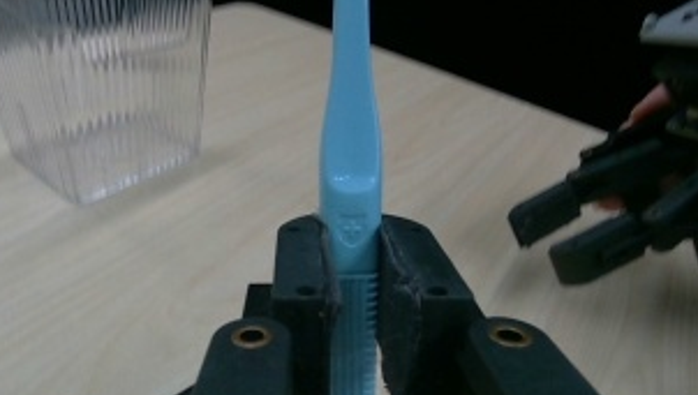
Of point (375, 303) and point (197, 239), the one with the larger depth is point (197, 239).
Looking through the camera, point (292, 347) is about 6.6 cm away.
Out of point (692, 361) and point (162, 331), the one further from the camera is point (692, 361).
The distance from point (21, 345) to point (197, 239) is 10.4 cm.
Weighing point (42, 220) against point (21, 345) for camera distance, the nearer is point (21, 345).
The 3D distance between point (375, 303) and point (292, 347) comes to 3.0 cm.
